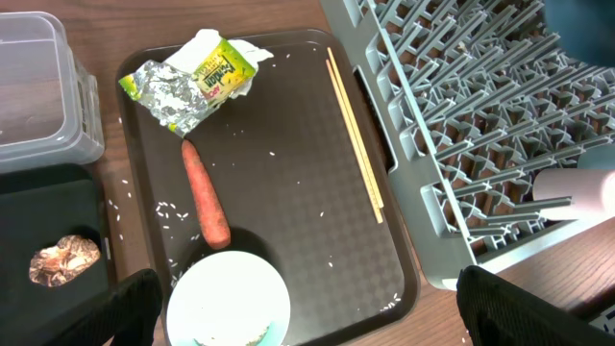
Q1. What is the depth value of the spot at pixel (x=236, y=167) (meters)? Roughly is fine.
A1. 0.39 meters or so.

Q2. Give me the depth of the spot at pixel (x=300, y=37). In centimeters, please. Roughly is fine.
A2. Around 45 centimeters.

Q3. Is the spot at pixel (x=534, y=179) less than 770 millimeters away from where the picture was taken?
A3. yep

